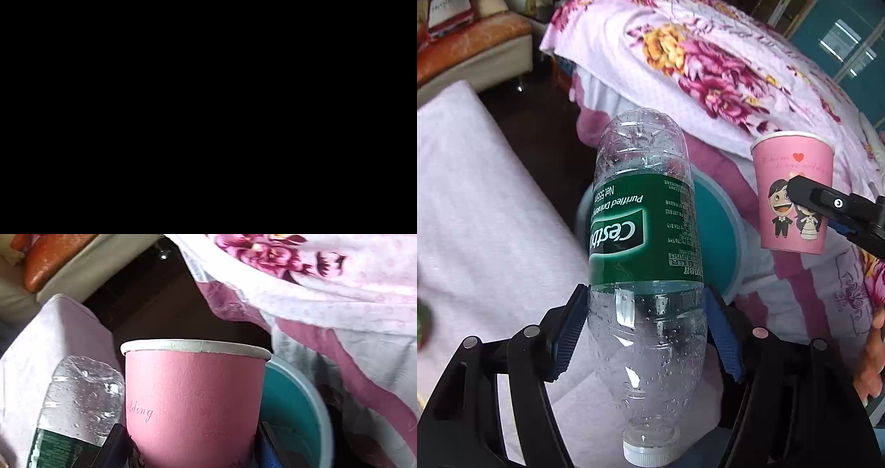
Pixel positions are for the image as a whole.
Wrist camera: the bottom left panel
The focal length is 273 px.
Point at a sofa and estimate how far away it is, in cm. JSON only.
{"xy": [41, 253], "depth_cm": 104.1}
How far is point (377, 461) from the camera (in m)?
0.352
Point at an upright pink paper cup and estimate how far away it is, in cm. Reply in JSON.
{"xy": [194, 447], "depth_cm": 9.1}
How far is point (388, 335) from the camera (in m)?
0.161
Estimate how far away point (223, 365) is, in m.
0.091
